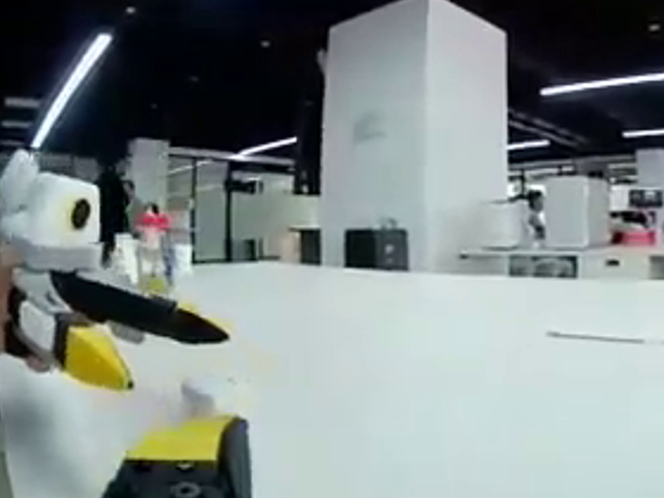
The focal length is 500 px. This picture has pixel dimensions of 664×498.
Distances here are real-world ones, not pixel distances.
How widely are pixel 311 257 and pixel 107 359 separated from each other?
4.052 metres

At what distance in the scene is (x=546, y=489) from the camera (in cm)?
21.9

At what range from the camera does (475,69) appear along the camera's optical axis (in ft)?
11.736

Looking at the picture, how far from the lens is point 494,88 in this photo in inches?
146.67

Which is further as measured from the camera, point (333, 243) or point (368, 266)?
point (333, 243)

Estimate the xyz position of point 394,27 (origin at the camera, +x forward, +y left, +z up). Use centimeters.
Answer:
(345.0, -38.6, 163.0)

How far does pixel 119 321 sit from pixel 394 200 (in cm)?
317.6

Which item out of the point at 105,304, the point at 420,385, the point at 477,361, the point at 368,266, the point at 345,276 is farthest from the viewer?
the point at 368,266

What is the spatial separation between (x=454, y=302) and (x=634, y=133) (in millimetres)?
4801

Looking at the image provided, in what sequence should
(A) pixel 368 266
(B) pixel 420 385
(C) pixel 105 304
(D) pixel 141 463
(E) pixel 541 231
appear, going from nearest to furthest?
(D) pixel 141 463
(C) pixel 105 304
(B) pixel 420 385
(E) pixel 541 231
(A) pixel 368 266

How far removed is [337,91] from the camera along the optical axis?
12.660 ft

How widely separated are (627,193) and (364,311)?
4.986 m

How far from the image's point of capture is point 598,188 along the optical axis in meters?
2.491

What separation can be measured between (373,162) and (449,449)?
11.079ft

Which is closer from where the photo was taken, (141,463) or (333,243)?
(141,463)

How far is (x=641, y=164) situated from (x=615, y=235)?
270.9 centimetres

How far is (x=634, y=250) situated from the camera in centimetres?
225.5

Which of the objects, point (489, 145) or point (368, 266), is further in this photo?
point (489, 145)

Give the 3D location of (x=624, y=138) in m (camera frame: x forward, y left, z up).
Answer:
(4.485, -3.008, 1.166)

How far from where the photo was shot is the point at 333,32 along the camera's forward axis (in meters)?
3.918

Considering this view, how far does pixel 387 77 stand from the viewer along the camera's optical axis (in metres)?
3.488

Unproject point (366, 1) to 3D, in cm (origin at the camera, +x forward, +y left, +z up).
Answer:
(363.9, -16.2, 193.5)

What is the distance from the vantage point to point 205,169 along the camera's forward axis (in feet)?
22.093
